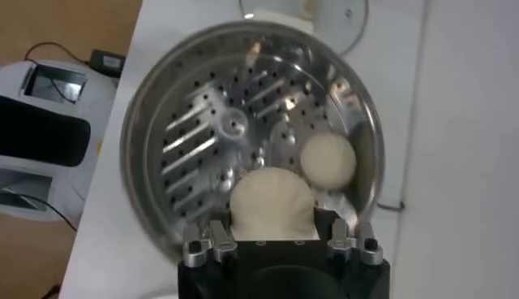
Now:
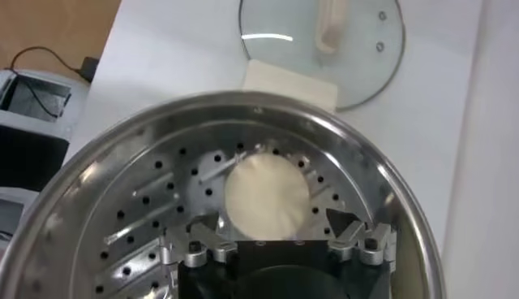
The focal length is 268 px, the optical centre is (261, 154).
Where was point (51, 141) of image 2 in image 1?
[75, 121]
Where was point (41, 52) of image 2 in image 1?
[52, 47]
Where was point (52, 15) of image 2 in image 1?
[59, 13]
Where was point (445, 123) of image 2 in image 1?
[402, 70]
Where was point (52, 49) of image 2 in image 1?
[61, 45]
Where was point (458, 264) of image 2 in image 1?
[417, 175]
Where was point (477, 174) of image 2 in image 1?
[427, 106]
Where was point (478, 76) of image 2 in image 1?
[426, 33]
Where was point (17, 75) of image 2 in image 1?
[37, 64]
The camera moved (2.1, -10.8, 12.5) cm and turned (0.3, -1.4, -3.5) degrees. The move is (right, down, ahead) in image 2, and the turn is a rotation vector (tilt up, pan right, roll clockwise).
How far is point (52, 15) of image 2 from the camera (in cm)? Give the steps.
Same point in image 1: (59, 13)
Lens distortion: small
Without the rotation = (59, 13) rotated by (-0.3, 1.4, 3.5) degrees = (78, 6)
Shift in x = 78 − 52 = 26 px
Pixels from centre = 78 − 261 = -183 px
Depth = (focal length × move right − pixels from centre × move ahead) / shift = (268 × 2.1 − (-183) × 12.5) / 26 = (562.8 − (-2287.5)) / 26 = 2850.3 / 26 = 109.6 cm
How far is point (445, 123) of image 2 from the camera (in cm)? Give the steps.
Same point in image 1: (402, 70)
Lens distortion: small
Without the rotation = (402, 70) rotated by (-0.3, 1.4, 3.5) degrees = (415, 79)
Shift in y = 79 − 123 = -44 px
Pixels from centre = 79 − 154 = -75 px
Depth = (focal length × move down − pixels from centre × move ahead) / shift = (268 × (-10.8) − (-75) × 12.5) / (-44) = (-2894.4 − (-937.5)) / (-44) = -1956.9 / (-44) = 44.5 cm
